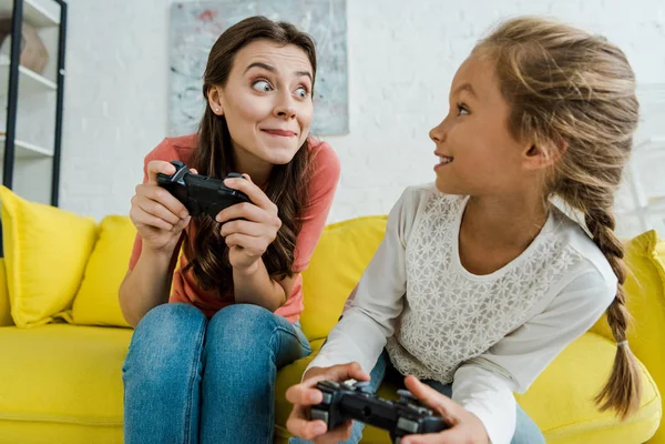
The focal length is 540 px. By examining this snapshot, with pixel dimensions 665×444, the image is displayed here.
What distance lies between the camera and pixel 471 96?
70cm

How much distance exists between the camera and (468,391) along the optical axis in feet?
2.30

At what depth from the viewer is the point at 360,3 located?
2232 mm

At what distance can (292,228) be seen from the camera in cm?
101

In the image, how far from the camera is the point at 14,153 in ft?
7.64

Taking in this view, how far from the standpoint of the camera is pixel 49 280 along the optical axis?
4.74ft

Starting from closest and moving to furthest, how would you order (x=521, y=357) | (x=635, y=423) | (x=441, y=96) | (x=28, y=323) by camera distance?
1. (x=521, y=357)
2. (x=635, y=423)
3. (x=28, y=323)
4. (x=441, y=96)

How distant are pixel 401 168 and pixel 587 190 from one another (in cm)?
148

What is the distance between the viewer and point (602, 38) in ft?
2.24

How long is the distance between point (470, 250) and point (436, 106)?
1500mm

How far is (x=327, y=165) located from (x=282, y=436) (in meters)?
0.49

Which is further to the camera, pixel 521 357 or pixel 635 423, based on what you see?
pixel 635 423

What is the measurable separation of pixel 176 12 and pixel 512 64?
2.00 metres

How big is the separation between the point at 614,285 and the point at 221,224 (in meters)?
0.61

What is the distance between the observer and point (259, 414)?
2.45ft

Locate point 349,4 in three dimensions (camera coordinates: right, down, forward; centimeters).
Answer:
(7, -90, 224)

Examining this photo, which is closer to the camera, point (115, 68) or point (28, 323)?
point (28, 323)

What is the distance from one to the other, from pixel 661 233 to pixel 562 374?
129cm

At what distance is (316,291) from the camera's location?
138 cm

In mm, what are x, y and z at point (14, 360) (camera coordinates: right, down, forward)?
(-625, 271, 1059)

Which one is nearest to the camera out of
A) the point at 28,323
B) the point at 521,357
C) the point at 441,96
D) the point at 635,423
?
the point at 521,357

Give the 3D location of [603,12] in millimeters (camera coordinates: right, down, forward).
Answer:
(1077, -830, 2139)
